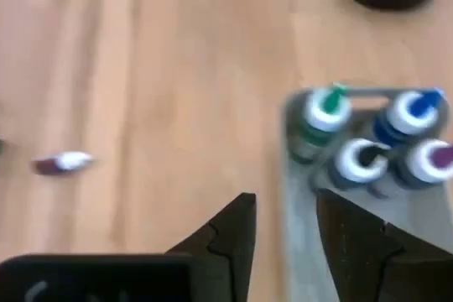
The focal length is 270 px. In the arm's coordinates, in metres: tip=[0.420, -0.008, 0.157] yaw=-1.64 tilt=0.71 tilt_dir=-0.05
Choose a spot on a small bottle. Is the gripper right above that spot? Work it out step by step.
Small bottle: at (327, 107)
Spot straight below the gripper: (273, 229)
Gap right in the picture ~ 0.034 m
Gap up in the picture ~ 0.073 m
Picture right, in the arm's axes = (cos(yaw), sin(yaw)) = (cos(-1.64), sin(-1.64)) = (-0.069, -0.998)
Picture up, in the arm's axes = (-sin(yaw), cos(yaw)) = (0.998, -0.069)
Move = gap right * picture right + gap up * picture up = 0.034 * (-0.069, -0.998) + 0.073 * (0.998, -0.069) = (0.071, -0.039) m
New position = tip + move = (0.420, -0.008) + (0.071, -0.039) = (0.491, -0.047) m
Length of the move = sqrt(0.071**2 + (-0.039)**2) = 0.081 m
Lined up (within 0.02 m)? 0.081 >= 0.02, so no
